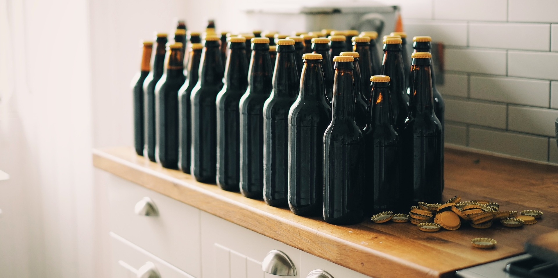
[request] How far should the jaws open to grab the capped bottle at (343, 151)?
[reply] about 57 millimeters
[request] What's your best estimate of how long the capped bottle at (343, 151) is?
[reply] about 247 millimeters
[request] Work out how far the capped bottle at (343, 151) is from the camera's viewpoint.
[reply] about 1222 millimeters
